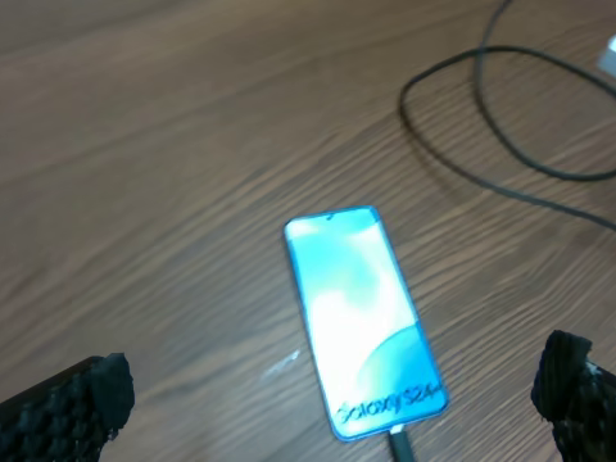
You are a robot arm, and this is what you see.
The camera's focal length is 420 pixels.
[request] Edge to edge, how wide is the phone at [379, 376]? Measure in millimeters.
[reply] Around 76 millimeters across.
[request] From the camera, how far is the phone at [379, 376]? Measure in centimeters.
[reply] I'd say 27 centimeters.
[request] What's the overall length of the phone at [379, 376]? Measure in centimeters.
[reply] 16 centimeters or so.
